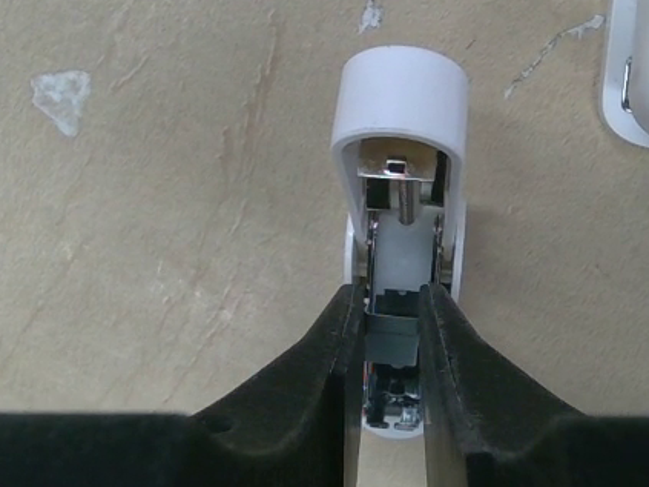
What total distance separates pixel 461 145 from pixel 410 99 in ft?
0.040

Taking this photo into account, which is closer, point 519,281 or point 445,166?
point 445,166

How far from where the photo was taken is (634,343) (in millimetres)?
169

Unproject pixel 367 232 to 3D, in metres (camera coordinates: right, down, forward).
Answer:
(0.010, -0.003, 0.154)

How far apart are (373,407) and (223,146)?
7.8cm

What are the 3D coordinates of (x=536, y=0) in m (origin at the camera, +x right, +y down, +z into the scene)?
(0.052, -0.060, 0.159)

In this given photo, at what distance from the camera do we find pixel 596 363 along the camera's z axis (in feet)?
0.563

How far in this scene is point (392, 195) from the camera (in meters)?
0.146

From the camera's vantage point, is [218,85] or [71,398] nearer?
[218,85]

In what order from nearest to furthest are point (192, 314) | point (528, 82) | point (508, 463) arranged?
point (508, 463), point (528, 82), point (192, 314)

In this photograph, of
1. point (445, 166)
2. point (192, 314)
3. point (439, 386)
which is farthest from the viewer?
point (192, 314)

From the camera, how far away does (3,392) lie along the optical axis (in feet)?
0.671

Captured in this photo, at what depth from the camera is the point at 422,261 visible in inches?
6.09

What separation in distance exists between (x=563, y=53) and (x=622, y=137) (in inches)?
1.03

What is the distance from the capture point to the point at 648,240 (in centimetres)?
16.3

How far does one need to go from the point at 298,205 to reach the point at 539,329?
7.2 cm

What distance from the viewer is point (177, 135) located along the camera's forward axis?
0.595 ft

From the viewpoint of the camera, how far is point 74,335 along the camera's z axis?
197 mm

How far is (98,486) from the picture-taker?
3.4cm

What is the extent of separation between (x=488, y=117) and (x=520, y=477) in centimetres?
13.5

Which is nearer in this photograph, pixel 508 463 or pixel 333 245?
pixel 508 463

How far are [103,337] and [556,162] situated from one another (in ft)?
0.437

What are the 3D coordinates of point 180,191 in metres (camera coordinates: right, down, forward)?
(-0.038, -0.014, 0.184)
